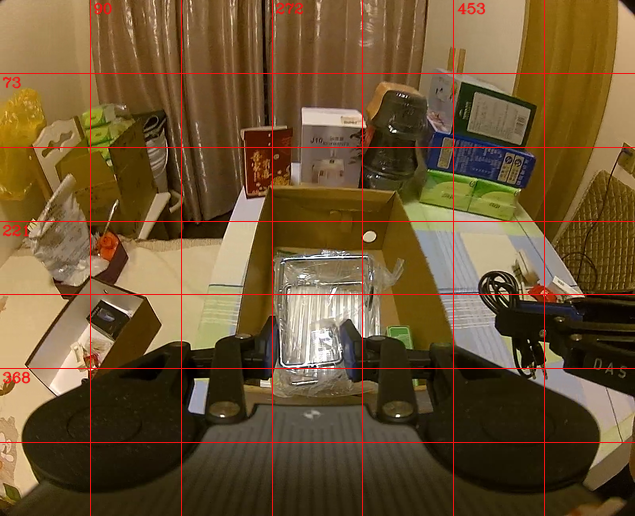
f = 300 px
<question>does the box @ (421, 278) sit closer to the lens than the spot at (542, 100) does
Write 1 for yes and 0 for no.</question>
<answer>1</answer>
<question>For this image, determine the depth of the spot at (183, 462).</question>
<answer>That's 4.1 centimetres.</answer>
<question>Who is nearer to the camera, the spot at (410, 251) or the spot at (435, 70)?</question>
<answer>The spot at (410, 251) is closer.</answer>
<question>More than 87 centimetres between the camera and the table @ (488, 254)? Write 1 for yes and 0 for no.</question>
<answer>0</answer>
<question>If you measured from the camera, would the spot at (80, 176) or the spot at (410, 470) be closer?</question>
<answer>Pretty sure it's the spot at (410, 470).</answer>
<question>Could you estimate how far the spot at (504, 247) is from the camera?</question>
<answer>Looks like 57.8 centimetres.</answer>
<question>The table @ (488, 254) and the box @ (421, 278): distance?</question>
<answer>~32.0 centimetres</answer>
